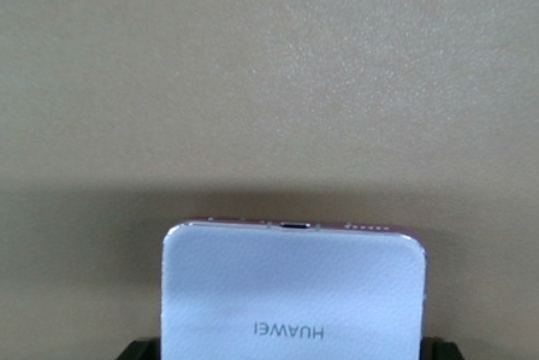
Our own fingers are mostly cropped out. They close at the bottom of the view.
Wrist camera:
**Question:** Find: distance between gripper tips and the phone. Report lengths in cm.
**Answer:** 4.1 centimetres.

